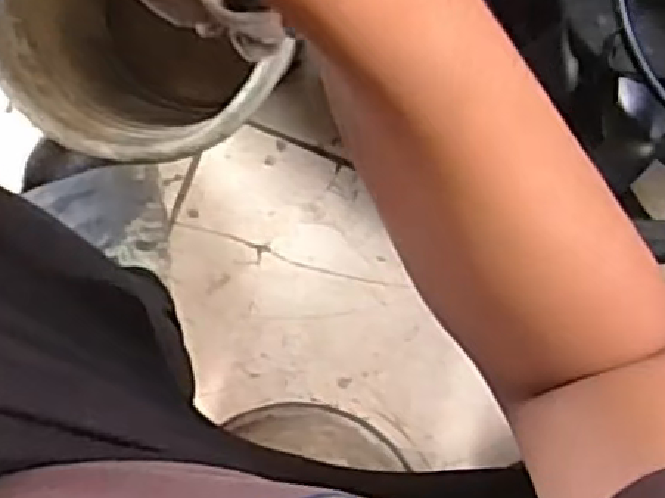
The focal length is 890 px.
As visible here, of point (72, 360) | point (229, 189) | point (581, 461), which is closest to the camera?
point (581, 461)

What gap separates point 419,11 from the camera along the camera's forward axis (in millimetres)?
260

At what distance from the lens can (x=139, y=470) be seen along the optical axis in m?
0.39

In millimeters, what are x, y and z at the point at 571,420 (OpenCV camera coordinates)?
(101, 73, 367)

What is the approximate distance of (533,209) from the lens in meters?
0.32

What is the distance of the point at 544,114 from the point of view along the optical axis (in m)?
0.32

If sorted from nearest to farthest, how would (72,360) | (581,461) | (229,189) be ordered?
(581,461) < (72,360) < (229,189)

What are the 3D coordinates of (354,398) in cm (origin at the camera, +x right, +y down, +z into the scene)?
(2.3, 13.3, 80.8)

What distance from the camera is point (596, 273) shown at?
33.6cm

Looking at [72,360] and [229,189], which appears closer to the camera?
[72,360]

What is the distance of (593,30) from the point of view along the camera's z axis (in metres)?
0.66

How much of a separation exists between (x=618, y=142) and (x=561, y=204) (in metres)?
0.41

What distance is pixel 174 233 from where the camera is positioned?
82.9 centimetres

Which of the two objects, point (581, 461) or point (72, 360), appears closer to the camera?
point (581, 461)

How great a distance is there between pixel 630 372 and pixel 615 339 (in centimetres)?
1.5

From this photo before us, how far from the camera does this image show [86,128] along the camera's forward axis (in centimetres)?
67.3

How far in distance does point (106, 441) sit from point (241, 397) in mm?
380

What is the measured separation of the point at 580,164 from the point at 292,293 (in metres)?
0.50

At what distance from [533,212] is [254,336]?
1.720 feet

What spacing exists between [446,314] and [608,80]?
1.237 feet

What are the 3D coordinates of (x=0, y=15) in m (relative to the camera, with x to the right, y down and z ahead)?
(-0.226, -0.165, 0.689)

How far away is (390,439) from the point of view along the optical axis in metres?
0.79
